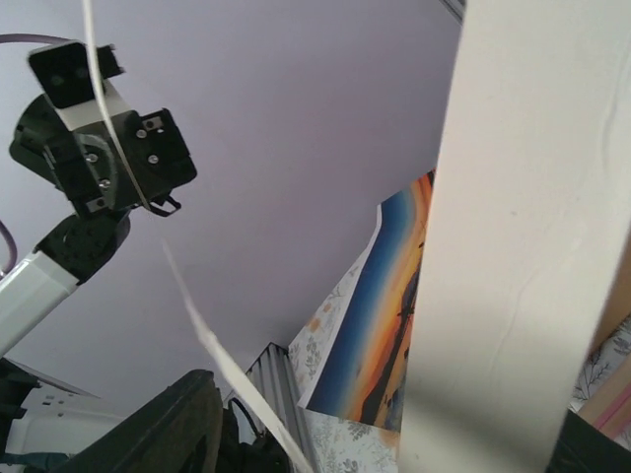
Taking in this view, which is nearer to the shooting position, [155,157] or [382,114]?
[155,157]

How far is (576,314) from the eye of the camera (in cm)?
5.4

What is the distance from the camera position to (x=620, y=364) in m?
0.321

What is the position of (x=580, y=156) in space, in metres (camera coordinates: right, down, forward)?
(0.033, -0.010, 0.051)

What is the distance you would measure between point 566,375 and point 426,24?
815 millimetres

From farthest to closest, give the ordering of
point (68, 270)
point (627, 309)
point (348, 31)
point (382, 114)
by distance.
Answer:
point (382, 114) > point (348, 31) > point (68, 270) > point (627, 309)

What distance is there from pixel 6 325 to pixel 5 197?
36.4 centimetres

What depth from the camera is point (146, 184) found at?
329 millimetres

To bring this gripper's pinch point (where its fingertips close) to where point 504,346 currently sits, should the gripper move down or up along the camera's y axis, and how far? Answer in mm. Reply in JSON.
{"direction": "up", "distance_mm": 19}

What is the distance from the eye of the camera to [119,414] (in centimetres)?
51.4

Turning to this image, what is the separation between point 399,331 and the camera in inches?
22.27

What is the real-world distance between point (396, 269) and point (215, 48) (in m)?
0.463

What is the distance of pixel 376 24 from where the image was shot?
2.397ft

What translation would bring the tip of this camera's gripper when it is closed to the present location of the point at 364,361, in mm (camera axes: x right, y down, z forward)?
(64, 142, 501)

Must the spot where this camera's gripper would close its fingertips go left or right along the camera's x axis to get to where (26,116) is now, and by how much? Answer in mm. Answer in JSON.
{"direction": "left", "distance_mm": 262}

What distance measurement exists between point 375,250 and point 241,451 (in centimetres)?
38.7

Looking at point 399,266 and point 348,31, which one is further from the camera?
point 348,31

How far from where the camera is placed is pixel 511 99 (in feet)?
0.177

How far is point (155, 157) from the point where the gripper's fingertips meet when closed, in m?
0.297

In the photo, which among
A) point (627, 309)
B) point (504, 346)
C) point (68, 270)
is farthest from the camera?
point (68, 270)

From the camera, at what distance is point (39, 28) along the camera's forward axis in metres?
0.646

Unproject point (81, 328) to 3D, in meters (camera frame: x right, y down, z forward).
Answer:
(-0.437, 0.172, 0.799)

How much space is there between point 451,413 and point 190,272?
78.7 cm

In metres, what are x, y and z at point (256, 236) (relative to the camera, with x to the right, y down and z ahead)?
(-0.111, -0.001, 0.808)

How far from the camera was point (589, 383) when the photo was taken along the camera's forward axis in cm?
33.6

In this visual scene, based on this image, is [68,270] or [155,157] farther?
[68,270]

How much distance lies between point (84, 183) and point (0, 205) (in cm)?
48.9
